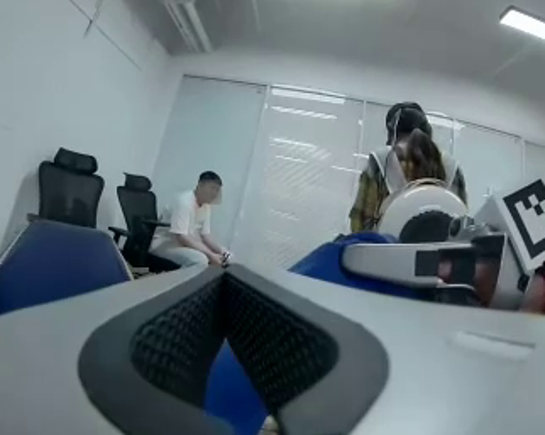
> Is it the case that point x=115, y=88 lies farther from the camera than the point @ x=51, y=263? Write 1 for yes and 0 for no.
1
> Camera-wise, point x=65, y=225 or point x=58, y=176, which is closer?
point x=65, y=225
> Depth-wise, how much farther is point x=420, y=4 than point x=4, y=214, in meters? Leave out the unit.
1.01
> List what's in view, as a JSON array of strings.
["seated person", "standing person", "black office chairs", "glass partition", "ceiling light", "black and white marker", "white and black device worn on back", "blue padded surfaces", "gripper fingers"]
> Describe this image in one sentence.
A tilted wide-angle view of an office-like room with gripper parts in the foreground, a seated person in a white top by the wall, and a standing person wearing a white and black device on their back.
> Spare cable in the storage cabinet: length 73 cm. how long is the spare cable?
The spare cable is 73 cm long.
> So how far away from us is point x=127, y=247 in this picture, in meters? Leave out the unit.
2.01
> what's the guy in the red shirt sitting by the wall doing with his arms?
His shirt is white, not red, and his arms are reaching forward and down with his hands together.
